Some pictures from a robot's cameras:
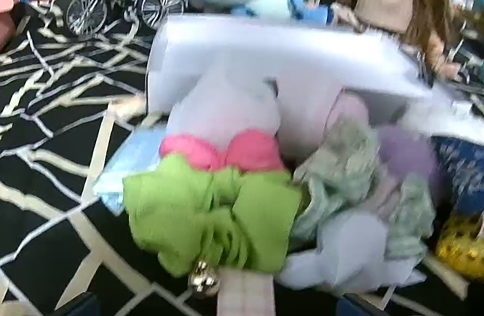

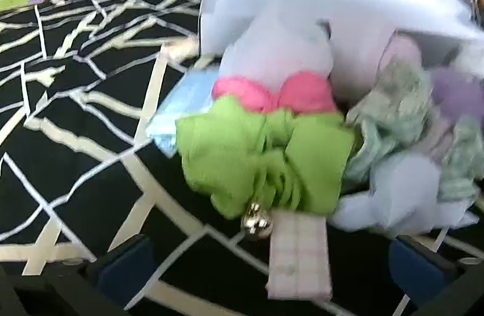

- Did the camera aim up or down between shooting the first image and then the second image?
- Down
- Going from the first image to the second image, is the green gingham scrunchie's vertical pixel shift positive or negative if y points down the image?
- Negative
